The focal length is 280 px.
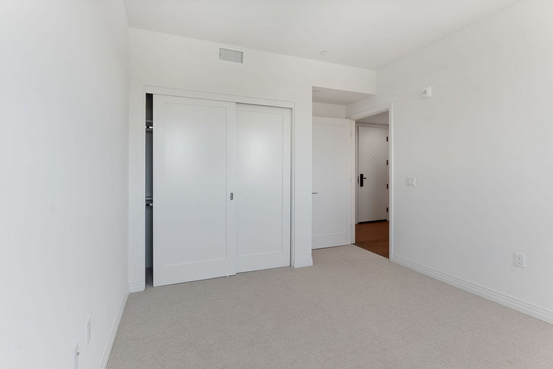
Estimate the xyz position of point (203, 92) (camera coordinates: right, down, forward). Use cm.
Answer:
(-83, -103, 312)

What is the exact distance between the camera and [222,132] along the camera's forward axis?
3217mm

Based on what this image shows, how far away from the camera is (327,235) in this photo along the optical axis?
455cm

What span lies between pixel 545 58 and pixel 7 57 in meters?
3.42

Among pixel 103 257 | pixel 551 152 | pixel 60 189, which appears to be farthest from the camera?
pixel 551 152

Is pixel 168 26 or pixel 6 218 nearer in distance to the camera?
pixel 6 218

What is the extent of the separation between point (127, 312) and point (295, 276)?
1776mm

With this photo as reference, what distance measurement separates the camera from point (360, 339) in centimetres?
203

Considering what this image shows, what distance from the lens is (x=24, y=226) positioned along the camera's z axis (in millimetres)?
835

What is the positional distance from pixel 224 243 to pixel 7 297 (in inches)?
101

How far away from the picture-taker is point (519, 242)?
248cm

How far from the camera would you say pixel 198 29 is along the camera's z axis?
289 centimetres

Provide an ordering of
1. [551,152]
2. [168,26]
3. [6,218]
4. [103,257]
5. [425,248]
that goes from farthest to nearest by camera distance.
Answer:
[425,248] → [168,26] → [551,152] → [103,257] → [6,218]

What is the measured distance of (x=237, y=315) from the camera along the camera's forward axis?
2.37 m

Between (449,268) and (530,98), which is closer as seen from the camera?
(530,98)

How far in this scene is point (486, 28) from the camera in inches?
106

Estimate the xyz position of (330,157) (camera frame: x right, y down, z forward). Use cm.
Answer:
(88, -45, 455)

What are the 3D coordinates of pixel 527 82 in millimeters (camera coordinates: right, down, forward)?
(2196, -888, 2416)

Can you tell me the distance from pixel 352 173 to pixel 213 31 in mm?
3022

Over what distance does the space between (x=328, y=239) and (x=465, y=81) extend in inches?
111

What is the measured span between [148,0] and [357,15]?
1910 mm

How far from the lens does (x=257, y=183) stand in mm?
3471

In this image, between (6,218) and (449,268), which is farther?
(449,268)
